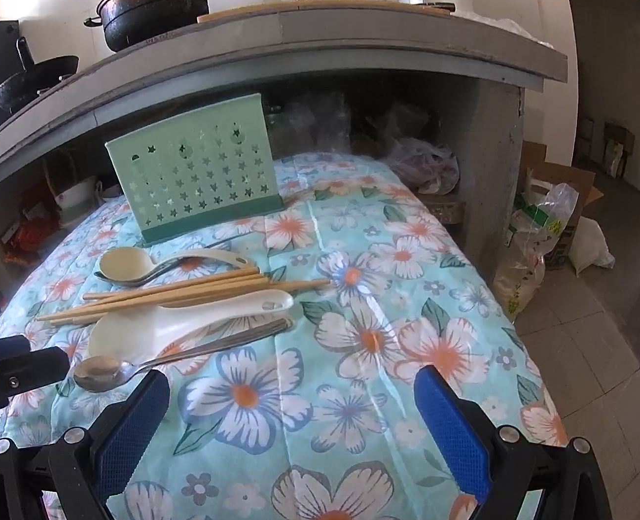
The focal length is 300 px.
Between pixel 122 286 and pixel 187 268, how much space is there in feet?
0.255

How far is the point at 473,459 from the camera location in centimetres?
6.0

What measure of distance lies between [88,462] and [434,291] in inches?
9.29

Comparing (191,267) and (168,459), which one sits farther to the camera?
(191,267)

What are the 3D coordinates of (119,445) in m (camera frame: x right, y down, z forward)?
(-0.055, 0.051, 0.059)

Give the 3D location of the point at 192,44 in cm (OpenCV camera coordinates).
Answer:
(-18.3, -34.2, 35.2)

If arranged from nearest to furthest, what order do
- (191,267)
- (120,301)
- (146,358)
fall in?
(146,358), (120,301), (191,267)

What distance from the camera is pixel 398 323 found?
8.00 inches

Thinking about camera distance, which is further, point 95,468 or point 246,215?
point 246,215

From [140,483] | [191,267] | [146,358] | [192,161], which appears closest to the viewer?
[140,483]

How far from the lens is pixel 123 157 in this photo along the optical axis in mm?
272

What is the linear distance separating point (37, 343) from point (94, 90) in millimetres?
427

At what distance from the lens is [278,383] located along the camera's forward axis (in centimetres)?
16.3

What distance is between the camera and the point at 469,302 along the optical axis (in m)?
0.216

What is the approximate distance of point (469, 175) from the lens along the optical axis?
608mm

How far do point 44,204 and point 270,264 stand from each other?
3.544ft

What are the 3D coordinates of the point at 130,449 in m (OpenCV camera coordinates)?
(-0.056, 0.056, 0.064)

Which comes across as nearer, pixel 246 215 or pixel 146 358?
pixel 146 358

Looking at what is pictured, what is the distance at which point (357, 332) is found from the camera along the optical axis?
0.643ft

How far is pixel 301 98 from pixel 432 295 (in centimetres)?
61.7

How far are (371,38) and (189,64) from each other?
0.282 meters

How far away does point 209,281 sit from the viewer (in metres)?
0.231

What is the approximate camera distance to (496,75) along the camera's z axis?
0.447m
